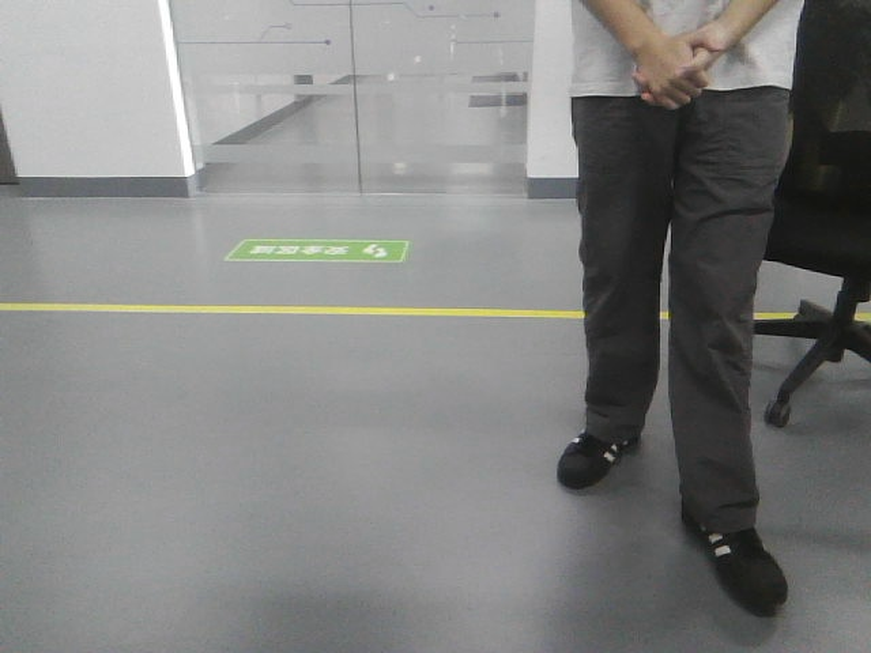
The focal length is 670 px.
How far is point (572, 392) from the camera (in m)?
1.794
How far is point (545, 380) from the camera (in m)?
1.856
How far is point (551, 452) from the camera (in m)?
1.580
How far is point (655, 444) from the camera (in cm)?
160.6
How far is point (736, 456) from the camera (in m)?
1.191
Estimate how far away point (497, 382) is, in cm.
187.5
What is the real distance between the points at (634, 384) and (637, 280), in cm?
24.4
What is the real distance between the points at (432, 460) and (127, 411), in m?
0.835
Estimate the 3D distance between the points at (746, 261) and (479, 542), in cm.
71.5
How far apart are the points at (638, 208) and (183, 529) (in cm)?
111.2
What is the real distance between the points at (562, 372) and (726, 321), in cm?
72.9
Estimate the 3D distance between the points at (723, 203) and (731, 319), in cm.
20.2
